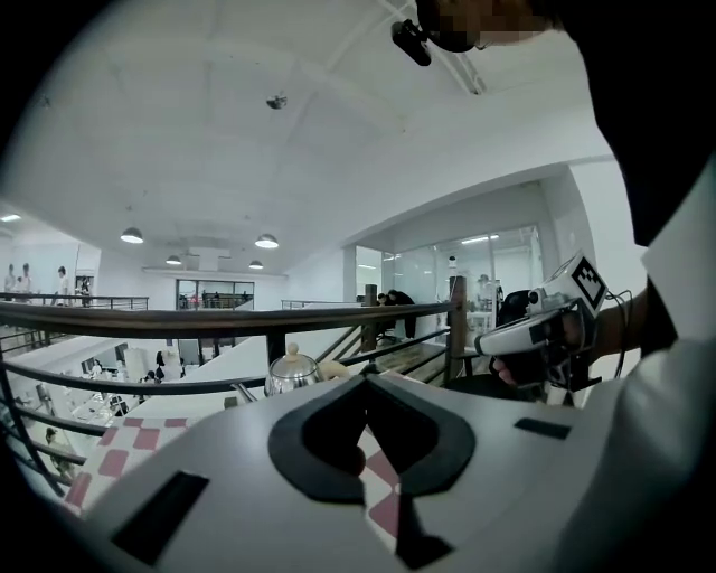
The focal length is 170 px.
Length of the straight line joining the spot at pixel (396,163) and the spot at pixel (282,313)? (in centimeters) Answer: It's about 254.2 centimeters.
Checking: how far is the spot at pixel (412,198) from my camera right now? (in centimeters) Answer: That's 188.7 centimeters.
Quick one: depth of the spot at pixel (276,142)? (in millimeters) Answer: Roughly 2043 millimeters.
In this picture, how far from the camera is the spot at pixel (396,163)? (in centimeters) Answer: I'd say 205.2 centimeters.
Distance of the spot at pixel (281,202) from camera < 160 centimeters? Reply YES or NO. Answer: NO.
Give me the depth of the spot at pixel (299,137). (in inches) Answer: It's about 79.8 inches away.
